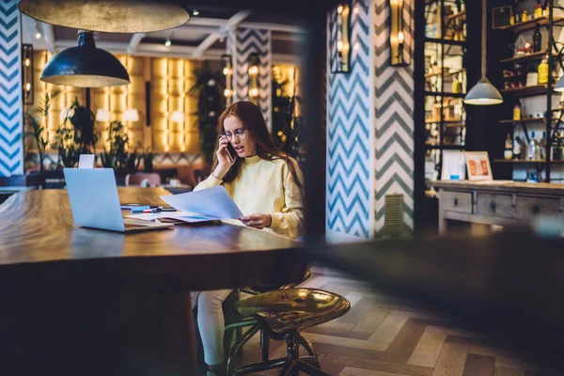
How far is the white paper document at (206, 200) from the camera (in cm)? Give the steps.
Edge pixels: (163, 201), (234, 201)
Real size ≈ 21.1 cm
Size in pixels = 234 - 163 = 71 px
Focal length ≈ 510 px
Depth = focal length * real size / size in pixels = 510 * 21.1 / 71 = 151.6 cm
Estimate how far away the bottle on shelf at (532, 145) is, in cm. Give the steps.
Edge pixels: (534, 131), (531, 160)
Real size ≈ 27.1 cm
Size in pixels = sqrt((534 - 531)^2 + (160 - 131)^2) = 29 px
Depth = focal length * real size / size in pixels = 510 * 27.1 / 29 = 476.6 cm
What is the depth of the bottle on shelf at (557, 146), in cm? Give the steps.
Edge pixels: (556, 128), (556, 160)
Real size ≈ 29.0 cm
Size in pixels = 160 - 128 = 32 px
Depth = focal length * real size / size in pixels = 510 * 29.0 / 32 = 462.2 cm
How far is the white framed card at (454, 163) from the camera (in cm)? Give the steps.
Edge pixels: (453, 150), (453, 180)
Real size ≈ 24.9 cm
Size in pixels = 180 - 150 = 30 px
Depth = focal length * real size / size in pixels = 510 * 24.9 / 30 = 423.3 cm
